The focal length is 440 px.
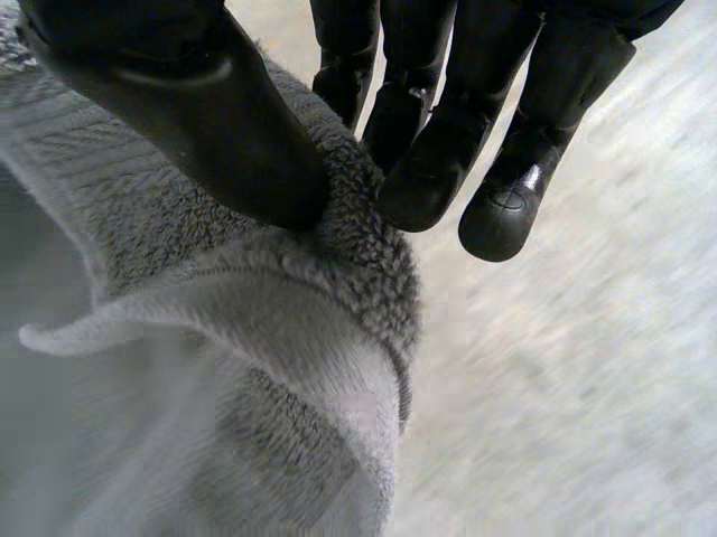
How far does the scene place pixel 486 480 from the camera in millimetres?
540

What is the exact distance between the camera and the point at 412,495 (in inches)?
21.46

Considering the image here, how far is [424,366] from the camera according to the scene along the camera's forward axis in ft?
1.86
